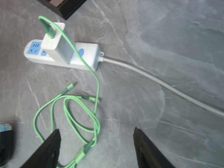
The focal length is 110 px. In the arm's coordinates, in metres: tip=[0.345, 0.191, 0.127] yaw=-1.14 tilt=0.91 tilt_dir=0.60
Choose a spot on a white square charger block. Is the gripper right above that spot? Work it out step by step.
White square charger block: pixel (59, 50)
Spot straight below the gripper: (111, 130)
Error right in the image ~ -0.077 m
Error up in the image ~ 0.119 m
Image right, in the arm's axes = (cos(yaw), sin(yaw)) = (cos(-1.14), sin(-1.14)) = (0.418, -0.909)
Image up, in the arm's axes = (-sin(yaw), cos(yaw)) = (0.909, 0.418)
Move = error right * image right + error up * image up = -0.077 * (0.418, -0.909) + 0.119 * (0.909, 0.418) = (0.076, 0.120) m
New position = tip + move = (0.345, 0.191) + (0.076, 0.120) = (0.421, 0.311) m
Length of the move = sqrt(0.076**2 + 0.120**2) = 0.142 m
Lined up (within 0.02 m)? 0.142 >= 0.02, so no
